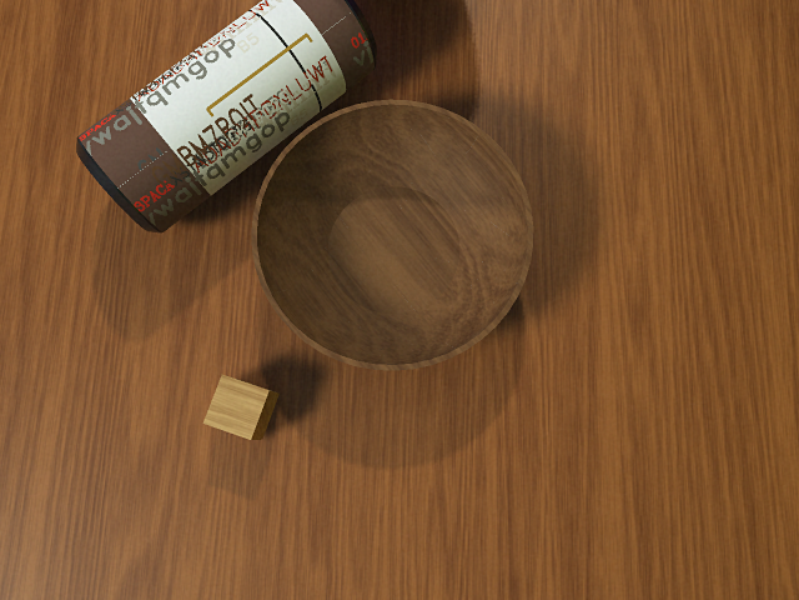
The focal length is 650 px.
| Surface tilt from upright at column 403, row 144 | 47 deg |
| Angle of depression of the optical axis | 79 deg |
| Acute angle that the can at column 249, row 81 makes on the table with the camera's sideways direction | 40 deg |
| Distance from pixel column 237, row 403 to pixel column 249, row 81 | 5.3 inches |
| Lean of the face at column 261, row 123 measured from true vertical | 27 deg |
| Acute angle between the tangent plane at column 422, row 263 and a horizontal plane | 0 deg |
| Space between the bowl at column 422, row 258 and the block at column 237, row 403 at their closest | 1.1 inches |
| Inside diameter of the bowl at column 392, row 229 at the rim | 4.6 inches |
